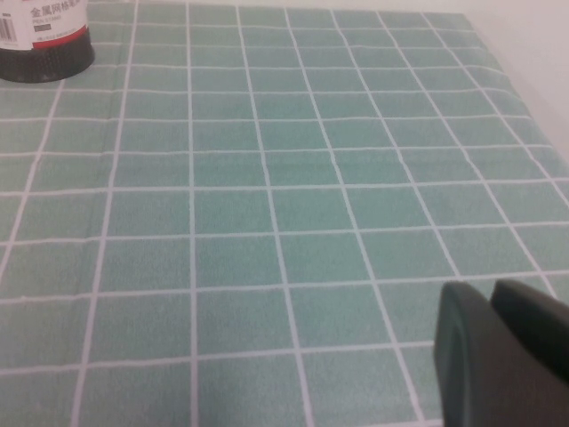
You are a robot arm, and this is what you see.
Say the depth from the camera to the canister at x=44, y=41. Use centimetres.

41.7 cm

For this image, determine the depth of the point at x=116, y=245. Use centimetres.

31.0 cm

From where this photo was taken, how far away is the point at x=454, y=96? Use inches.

19.8 in

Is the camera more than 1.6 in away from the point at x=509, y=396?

yes

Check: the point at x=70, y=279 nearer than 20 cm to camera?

no

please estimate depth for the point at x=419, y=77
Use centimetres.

52.2 cm

